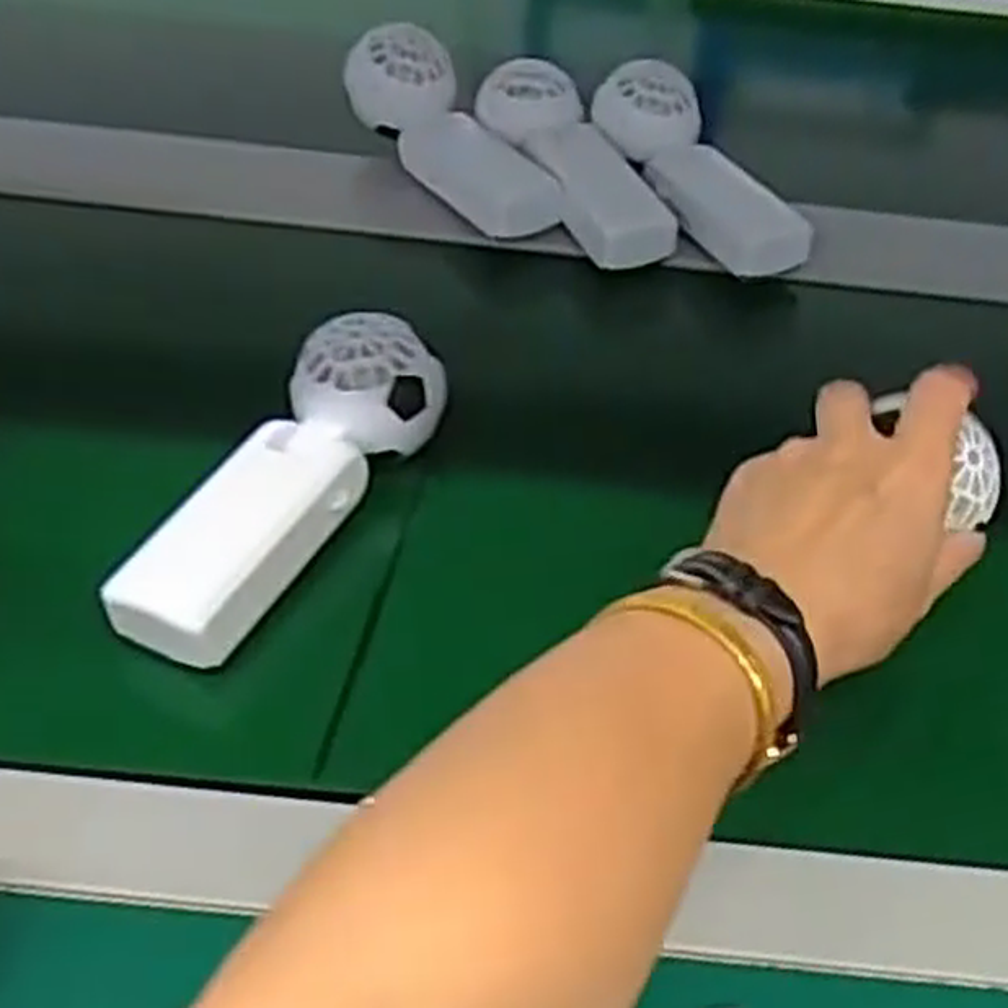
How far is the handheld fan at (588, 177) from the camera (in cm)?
66.6
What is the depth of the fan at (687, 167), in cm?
66.4
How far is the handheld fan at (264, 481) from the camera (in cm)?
46.2
